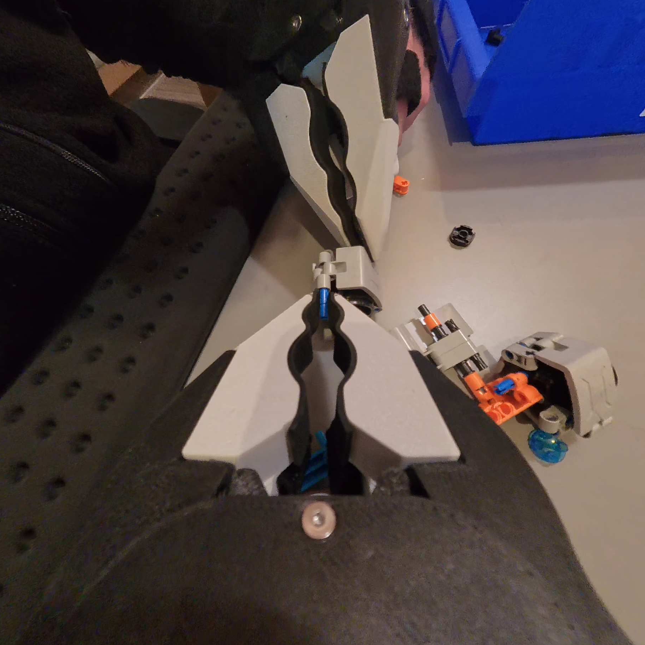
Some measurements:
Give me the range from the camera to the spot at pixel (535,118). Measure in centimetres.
21.9
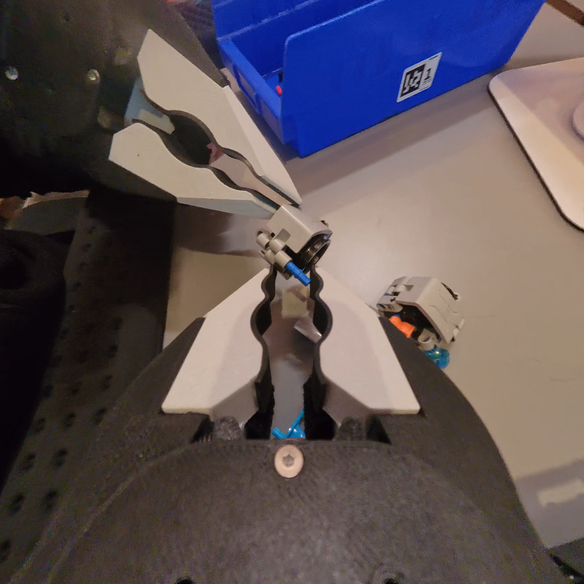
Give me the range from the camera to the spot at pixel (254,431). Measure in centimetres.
16.5
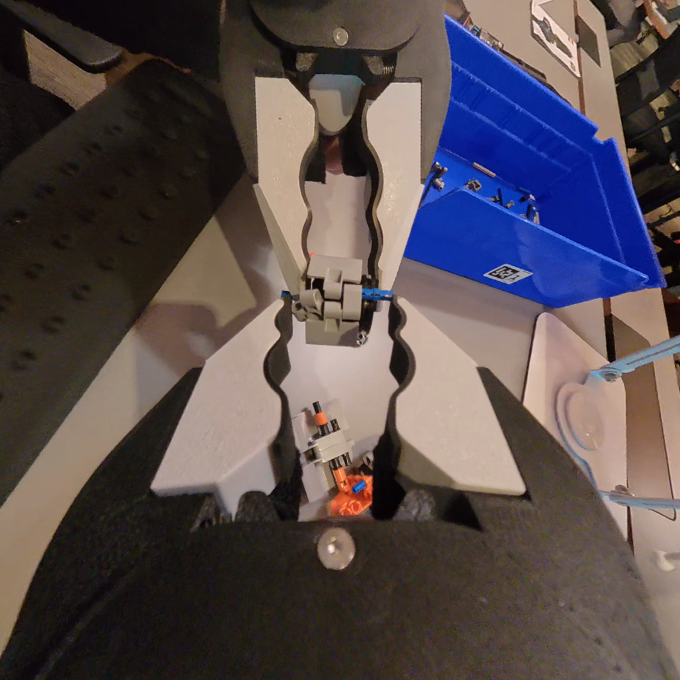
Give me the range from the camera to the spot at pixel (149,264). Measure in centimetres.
19.9
